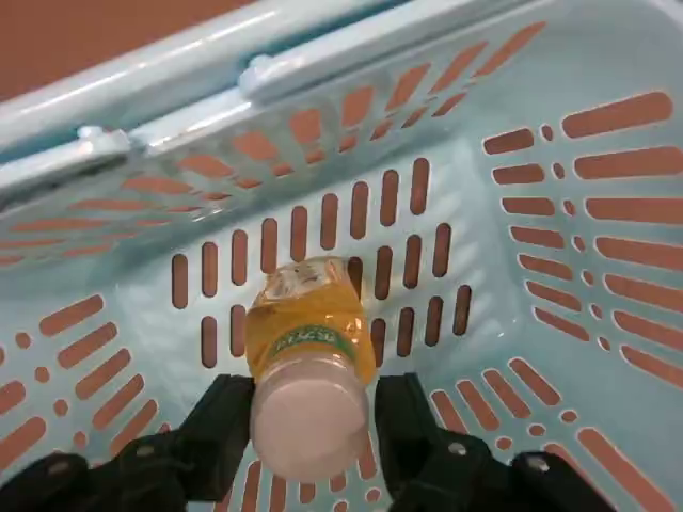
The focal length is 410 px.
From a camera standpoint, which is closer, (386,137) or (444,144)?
(386,137)

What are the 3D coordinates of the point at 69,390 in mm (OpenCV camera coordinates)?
(-142, 68, 211)

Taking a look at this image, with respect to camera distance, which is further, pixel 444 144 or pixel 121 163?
pixel 444 144

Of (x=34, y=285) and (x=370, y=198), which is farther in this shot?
(x=370, y=198)

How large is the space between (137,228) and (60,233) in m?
0.064

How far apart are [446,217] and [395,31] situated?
0.196m

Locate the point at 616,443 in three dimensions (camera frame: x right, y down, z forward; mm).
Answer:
(131, 88, 197)

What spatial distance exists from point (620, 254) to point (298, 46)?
0.546 feet

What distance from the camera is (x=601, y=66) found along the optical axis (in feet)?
0.467

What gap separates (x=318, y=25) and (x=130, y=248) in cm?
22.0

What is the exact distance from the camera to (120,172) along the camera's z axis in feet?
0.377

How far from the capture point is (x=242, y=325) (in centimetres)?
28.8

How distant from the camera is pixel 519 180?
0.772 ft

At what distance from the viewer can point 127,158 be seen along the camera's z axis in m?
0.107

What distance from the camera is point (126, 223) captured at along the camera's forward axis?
0.649ft

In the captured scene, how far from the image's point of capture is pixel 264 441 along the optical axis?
4.68 inches

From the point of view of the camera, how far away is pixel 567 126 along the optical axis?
7.08 inches
